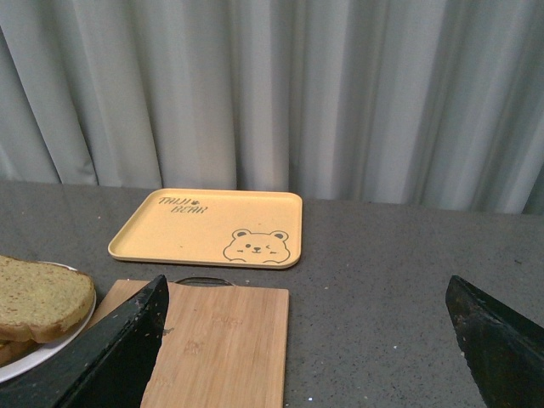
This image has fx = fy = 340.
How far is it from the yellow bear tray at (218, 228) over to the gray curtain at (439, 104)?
18.4 inches.
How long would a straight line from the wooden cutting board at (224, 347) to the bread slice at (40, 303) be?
8.3 inches.
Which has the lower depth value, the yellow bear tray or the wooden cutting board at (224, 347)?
The wooden cutting board.
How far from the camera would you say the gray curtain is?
24.5 inches.
